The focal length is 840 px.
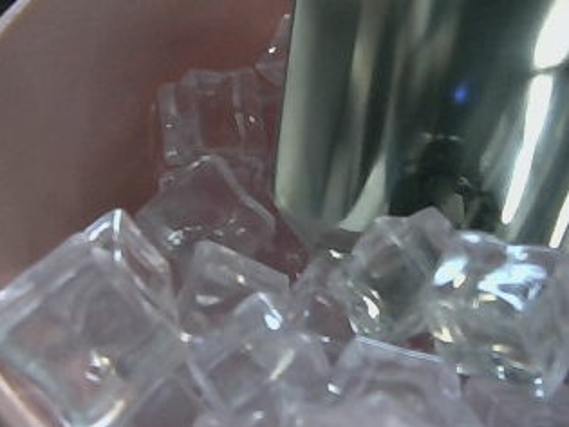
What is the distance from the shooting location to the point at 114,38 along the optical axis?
9.06 inches

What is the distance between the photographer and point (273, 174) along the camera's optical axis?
21.6cm

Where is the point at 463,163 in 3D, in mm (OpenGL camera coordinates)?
(41, 11, -191)

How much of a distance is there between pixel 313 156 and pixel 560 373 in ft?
0.252

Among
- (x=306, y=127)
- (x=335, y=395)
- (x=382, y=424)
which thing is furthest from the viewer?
(x=306, y=127)

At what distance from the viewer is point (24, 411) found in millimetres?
133

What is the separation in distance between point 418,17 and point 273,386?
0.282 feet

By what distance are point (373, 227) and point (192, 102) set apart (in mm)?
74

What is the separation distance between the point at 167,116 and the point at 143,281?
0.224ft

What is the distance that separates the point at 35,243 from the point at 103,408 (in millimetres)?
62

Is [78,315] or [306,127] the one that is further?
[306,127]

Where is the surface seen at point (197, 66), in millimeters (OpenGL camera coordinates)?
(-26, 44, -250)

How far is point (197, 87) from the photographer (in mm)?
237

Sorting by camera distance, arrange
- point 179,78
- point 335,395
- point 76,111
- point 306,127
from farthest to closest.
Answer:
point 179,78 → point 76,111 → point 306,127 → point 335,395

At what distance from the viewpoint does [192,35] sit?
0.246m

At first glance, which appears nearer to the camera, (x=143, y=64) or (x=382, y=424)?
(x=382, y=424)

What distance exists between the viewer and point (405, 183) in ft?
0.650

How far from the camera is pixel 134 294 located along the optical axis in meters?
0.175

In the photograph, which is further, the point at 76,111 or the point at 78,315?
the point at 76,111

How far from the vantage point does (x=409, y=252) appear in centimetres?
18.1

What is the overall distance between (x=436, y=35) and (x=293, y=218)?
0.056 m

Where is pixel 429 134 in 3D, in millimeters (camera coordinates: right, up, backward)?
(34, 18, -193)

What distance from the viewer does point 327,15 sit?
0.191 metres
